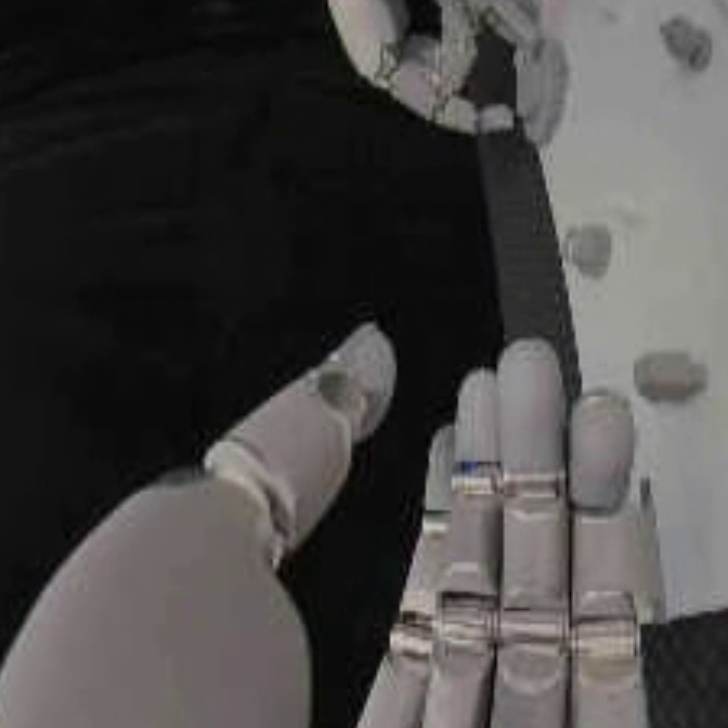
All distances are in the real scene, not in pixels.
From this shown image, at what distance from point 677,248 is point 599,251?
0.176ft

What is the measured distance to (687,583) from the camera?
0.140 metres

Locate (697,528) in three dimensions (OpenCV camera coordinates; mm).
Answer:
(131, 41, 141)

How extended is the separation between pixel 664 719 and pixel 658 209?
0.180m

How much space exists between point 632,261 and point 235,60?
128.1 cm

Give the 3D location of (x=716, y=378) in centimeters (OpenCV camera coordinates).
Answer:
(13.1, -0.5, 13.9)

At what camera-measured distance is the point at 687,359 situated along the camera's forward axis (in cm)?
15.4

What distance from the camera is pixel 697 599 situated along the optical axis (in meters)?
0.132

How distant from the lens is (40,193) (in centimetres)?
97.0

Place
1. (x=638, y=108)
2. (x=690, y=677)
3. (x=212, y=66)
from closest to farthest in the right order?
1. (x=690, y=677)
2. (x=638, y=108)
3. (x=212, y=66)

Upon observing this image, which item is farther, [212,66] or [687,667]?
[212,66]

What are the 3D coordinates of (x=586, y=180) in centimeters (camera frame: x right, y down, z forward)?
(13.3, -9.6, 25.2)

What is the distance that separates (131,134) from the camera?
1.045 m

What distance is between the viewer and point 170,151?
0.988 meters

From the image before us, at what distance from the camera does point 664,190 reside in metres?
0.174

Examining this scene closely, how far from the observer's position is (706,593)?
0.128 meters

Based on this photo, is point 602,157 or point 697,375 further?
point 602,157

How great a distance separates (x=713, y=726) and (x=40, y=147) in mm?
1576

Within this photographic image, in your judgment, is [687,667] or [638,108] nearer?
[687,667]

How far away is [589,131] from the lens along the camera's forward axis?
0.807 feet

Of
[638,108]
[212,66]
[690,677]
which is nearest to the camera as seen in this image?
[690,677]

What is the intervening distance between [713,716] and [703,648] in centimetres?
2.3

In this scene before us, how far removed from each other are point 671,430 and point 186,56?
1.470 meters
